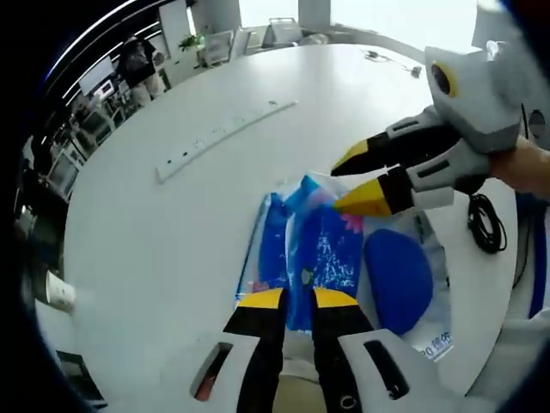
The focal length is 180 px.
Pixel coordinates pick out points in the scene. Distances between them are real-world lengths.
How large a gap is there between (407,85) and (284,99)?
48.3 cm

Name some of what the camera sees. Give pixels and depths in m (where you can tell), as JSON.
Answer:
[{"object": "long white power strip", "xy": [225, 128], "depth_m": 0.287}, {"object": "blue tissue pack", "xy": [314, 245], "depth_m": 0.155}, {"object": "white pillar", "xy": [215, 14]}]

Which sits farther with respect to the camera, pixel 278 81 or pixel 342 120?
pixel 278 81

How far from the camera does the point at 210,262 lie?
0.174 m

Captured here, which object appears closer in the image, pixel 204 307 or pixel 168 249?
pixel 204 307

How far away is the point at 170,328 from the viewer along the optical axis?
0.443 feet

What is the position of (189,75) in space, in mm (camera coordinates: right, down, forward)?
(-1495, -1982, 1748)

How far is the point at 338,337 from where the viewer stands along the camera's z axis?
0.066 meters

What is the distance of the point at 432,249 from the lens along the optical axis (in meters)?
0.159

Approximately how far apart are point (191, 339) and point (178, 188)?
0.659ft

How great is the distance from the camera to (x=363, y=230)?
16.1cm

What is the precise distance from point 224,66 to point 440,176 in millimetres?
856

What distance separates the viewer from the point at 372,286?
150 millimetres

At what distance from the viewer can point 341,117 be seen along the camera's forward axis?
11.45 inches

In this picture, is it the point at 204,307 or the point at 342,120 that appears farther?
the point at 342,120

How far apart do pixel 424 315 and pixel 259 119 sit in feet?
1.235

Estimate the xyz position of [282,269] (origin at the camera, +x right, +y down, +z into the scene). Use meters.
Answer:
(-0.008, 0.046, 0.140)

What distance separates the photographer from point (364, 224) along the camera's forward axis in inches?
7.09
